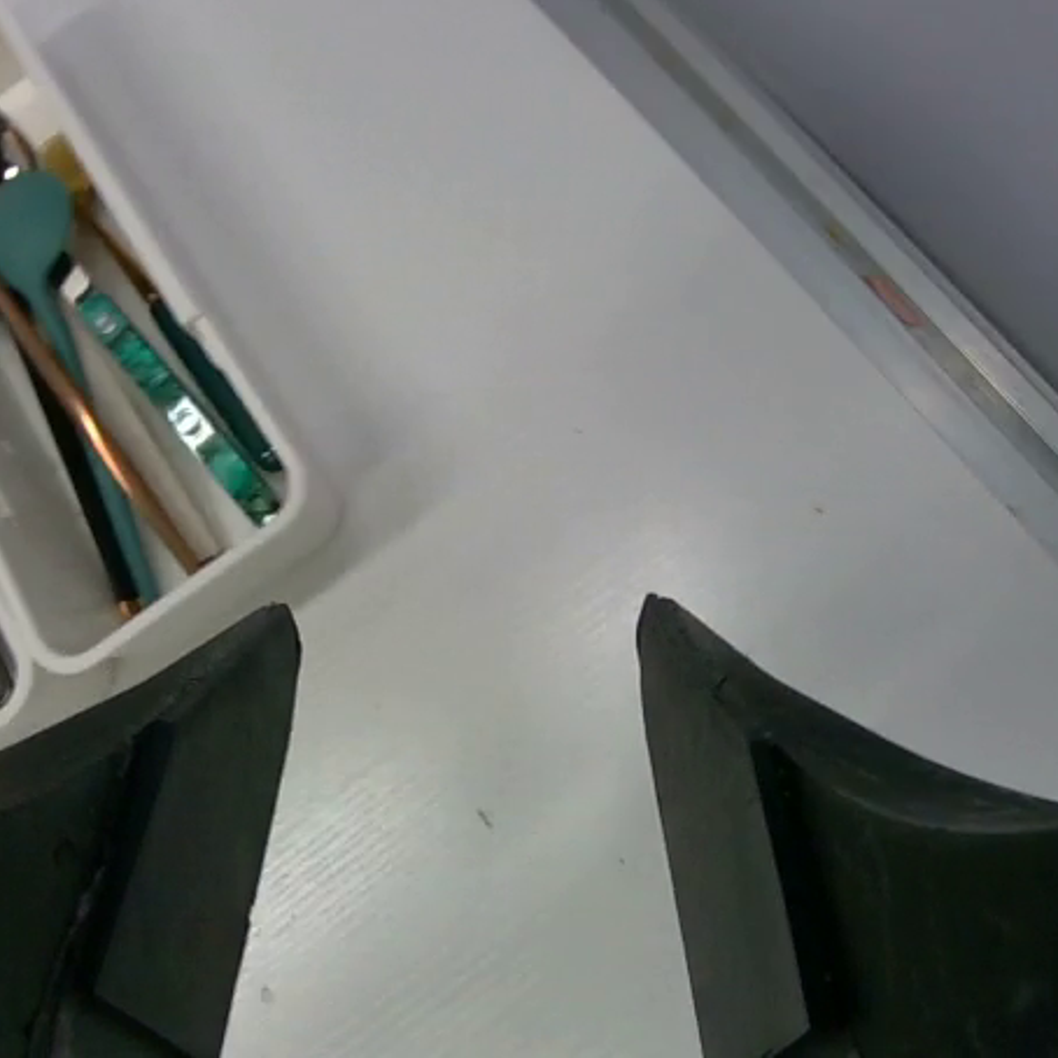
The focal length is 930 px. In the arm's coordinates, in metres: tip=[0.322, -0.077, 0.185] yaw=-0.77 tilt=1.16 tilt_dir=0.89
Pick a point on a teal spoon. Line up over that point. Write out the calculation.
Teal spoon: at (24, 220)
Spot straight below the gripper: (580, 694)
Offset right in the picture ≈ -0.179 m
Offset up in the picture ≈ 0.160 m
Picture right, in the arm's axes = (cos(yaw), sin(yaw)) = (cos(-0.77), sin(-0.77)) = (0.718, -0.696)
Picture up, in the arm's axes = (-sin(yaw), cos(yaw)) = (0.696, 0.718)
Move = offset right × picture right + offset up × picture up = -0.179 × (0.718, -0.696) + 0.160 × (0.696, 0.718) = (-0.017, 0.239) m
Goal = tip + move = (0.322, -0.077) + (-0.017, 0.239) = (0.305, 0.162) m
Distance to move = √((-0.017)² + 0.239²) = 0.240 m
Lined up before moving (within 0.02 m)? 0.240 ≥ 0.02, so no
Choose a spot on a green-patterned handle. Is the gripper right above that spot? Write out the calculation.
Green-patterned handle: at (192, 422)
Spot straight below the gripper: (580, 694)
Offset right in the picture ≈ -0.120 m
Offset up in the picture ≈ 0.088 m
Picture right, in the arm's axes = (cos(yaw), sin(yaw)) = (cos(-0.77), sin(-0.77)) = (0.718, -0.696)
Picture up, in the arm's axes = (-sin(yaw), cos(yaw)) = (0.696, 0.718)
Move = offset right × picture right + offset up × picture up = -0.120 × (0.718, -0.696) + 0.088 × (0.696, 0.718) = (-0.025, 0.147) m
Goal = tip + move = (0.322, -0.077) + (-0.025, 0.147) = (0.297, 0.070) m
Distance to move = √((-0.025)² + 0.147²) = 0.149 m
Lined up (within 0.02 m)? 0.149 ≥ 0.02, so no
